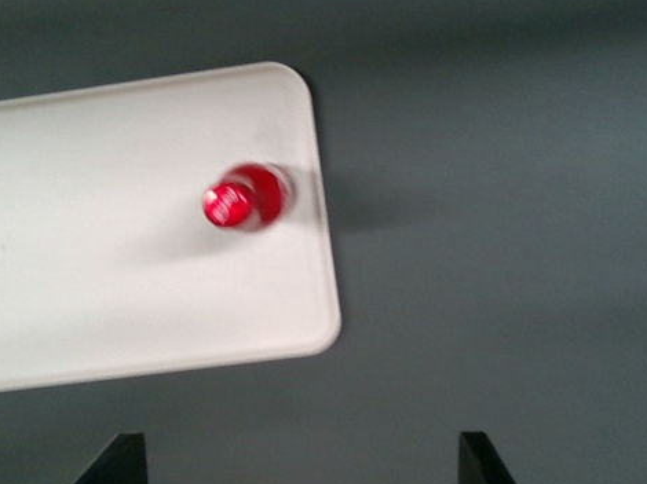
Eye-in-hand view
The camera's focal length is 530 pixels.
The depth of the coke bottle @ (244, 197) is 310 mm.
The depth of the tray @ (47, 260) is 496 mm.
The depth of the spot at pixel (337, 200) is 484 mm.
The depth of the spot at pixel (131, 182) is 485 mm.
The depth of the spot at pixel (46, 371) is 511 mm.
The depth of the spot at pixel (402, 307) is 497 mm.
